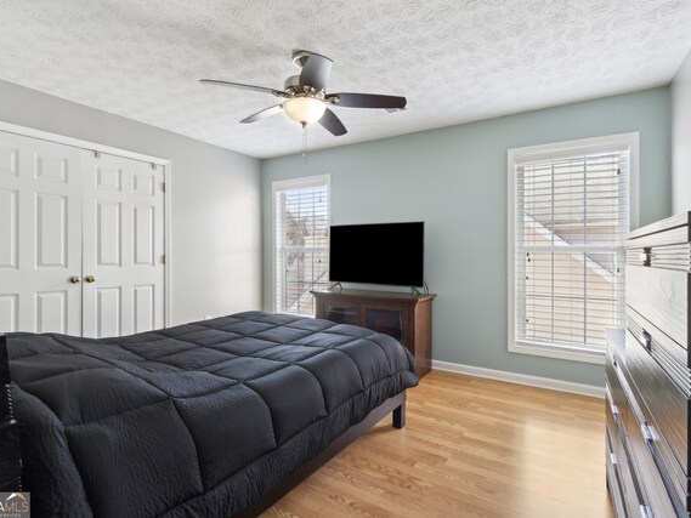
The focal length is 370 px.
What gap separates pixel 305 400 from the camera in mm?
1687

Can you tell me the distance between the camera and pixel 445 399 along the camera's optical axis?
3153 millimetres

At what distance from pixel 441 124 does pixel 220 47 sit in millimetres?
2317

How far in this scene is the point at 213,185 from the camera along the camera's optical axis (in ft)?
15.3

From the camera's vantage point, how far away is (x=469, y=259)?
381 cm

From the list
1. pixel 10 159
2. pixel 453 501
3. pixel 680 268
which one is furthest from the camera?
pixel 10 159

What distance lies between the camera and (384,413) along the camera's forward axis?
7.85 feet

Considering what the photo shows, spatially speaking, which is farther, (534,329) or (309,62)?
(534,329)

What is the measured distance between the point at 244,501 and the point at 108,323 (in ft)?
9.81

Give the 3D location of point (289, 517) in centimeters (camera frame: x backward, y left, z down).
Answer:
(-175, 26, 122)

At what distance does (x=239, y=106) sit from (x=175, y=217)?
156 cm

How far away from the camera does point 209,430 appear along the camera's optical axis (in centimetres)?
128

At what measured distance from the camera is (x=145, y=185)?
3907mm

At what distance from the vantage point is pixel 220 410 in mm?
1360

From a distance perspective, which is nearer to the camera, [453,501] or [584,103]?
[453,501]

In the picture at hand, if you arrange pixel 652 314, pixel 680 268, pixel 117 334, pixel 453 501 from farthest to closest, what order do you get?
pixel 117 334 → pixel 453 501 → pixel 652 314 → pixel 680 268

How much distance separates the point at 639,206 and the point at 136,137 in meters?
4.68

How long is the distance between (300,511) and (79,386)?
119 cm

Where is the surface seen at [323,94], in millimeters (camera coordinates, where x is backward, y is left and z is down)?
(-2454, 145, -1089)

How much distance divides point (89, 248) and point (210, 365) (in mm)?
2446

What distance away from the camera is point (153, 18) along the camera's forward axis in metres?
2.16

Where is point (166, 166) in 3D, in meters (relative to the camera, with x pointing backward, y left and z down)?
(-4.10, 1.98, -1.02)
